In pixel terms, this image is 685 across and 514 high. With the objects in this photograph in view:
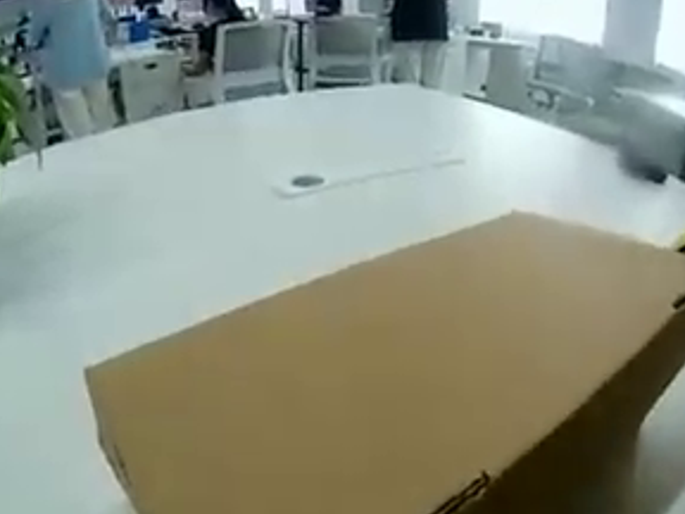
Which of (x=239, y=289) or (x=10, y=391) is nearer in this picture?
(x=10, y=391)

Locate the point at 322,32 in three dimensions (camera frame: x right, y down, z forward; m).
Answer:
(-0.123, -1.530, 3.148)

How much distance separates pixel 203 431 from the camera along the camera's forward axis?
0.453 feet

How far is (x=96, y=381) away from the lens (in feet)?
0.57

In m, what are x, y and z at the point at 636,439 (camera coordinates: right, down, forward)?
(0.199, 0.112, 0.278)

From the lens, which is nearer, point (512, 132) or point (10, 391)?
point (10, 391)

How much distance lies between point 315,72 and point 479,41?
1.81 metres

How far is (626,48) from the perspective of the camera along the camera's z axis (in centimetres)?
377.1

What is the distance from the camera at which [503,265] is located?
0.23 meters

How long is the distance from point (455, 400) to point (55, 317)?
380 mm

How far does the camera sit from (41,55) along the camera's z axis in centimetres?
220.9

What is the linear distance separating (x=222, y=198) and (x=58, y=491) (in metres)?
0.42

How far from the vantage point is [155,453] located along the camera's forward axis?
0.13m

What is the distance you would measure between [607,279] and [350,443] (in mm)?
144

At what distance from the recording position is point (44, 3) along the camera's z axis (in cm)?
206.6

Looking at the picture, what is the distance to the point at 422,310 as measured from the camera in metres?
0.19

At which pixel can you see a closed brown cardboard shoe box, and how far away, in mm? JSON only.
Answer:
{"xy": [410, 398], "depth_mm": 142}

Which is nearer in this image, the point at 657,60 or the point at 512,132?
the point at 512,132
